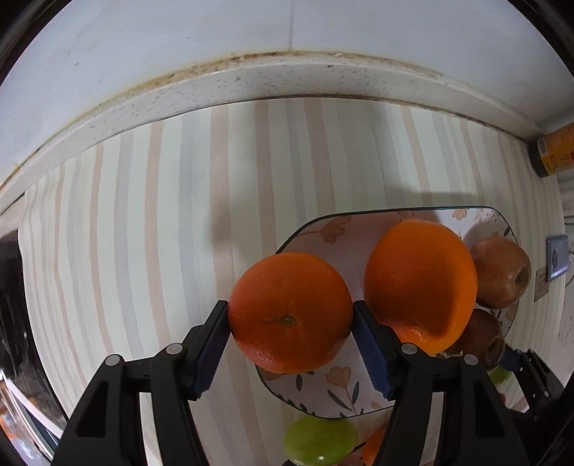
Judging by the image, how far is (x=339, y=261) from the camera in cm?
14.7

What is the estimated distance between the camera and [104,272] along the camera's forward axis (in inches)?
6.78

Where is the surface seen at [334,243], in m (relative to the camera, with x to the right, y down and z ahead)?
(0.031, 0.007, 0.147)

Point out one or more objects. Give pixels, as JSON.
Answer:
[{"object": "flowered plate", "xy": [325, 396]}, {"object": "green fruit", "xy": [318, 444]}]

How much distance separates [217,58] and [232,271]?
0.593 feet

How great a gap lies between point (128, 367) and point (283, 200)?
15.4 cm

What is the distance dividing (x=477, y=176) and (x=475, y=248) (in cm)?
10.9

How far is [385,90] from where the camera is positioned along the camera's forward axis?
17.9 cm

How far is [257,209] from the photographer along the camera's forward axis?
17.9 centimetres

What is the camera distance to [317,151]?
0.184 meters

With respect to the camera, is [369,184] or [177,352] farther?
[369,184]

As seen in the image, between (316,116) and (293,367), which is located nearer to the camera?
(293,367)

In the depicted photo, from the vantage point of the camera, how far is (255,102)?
18.6 cm

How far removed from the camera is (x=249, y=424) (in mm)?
163

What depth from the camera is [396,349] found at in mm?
68

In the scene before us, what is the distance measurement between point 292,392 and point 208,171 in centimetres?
18.6

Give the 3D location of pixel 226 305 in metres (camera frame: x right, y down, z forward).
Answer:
(-0.029, 0.035, 0.102)

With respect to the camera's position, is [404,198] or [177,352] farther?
[404,198]
